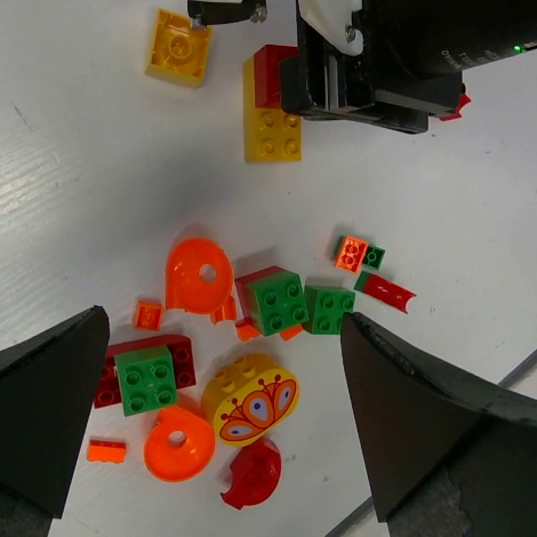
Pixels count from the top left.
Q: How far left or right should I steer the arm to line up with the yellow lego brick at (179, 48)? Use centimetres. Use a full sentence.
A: Relative to the jaws, the side-to-side position of the yellow lego brick at (179, 48) is 3.2 centimetres to the left.
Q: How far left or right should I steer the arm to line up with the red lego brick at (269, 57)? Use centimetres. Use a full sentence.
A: Relative to the jaws, the side-to-side position of the red lego brick at (269, 57) is 2.0 centimetres to the right.
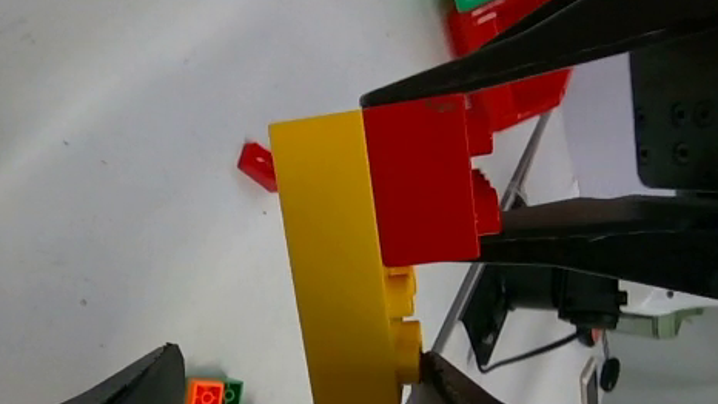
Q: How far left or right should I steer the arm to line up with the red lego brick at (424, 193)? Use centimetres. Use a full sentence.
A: Relative to the jaws, the side-to-side position of the red lego brick at (424, 193) is 2.6 centimetres to the right.
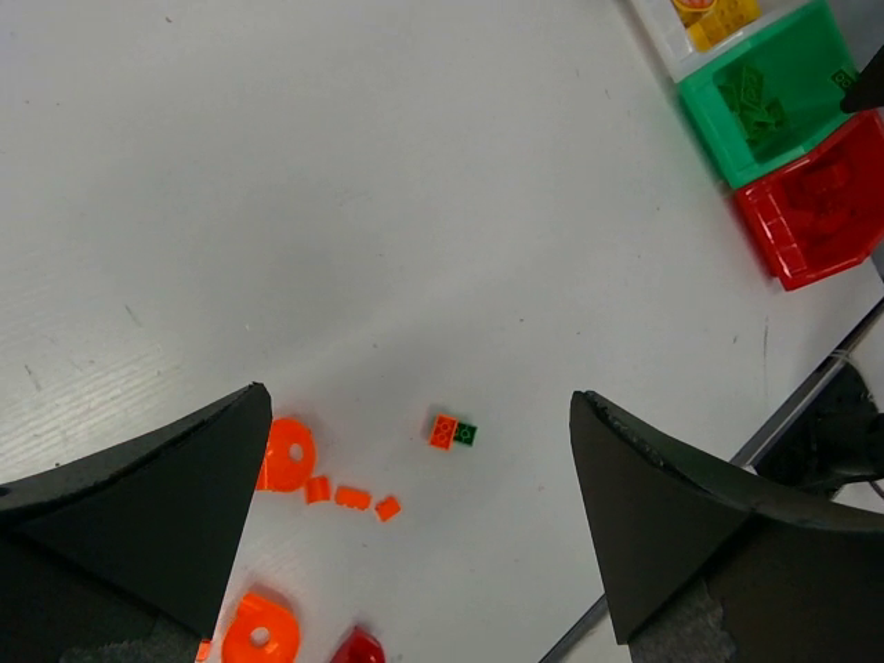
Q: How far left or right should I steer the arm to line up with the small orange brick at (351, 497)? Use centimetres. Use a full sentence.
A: Relative to the jaws, the side-to-side position of the small orange brick at (351, 497) is 5.7 centimetres to the left.
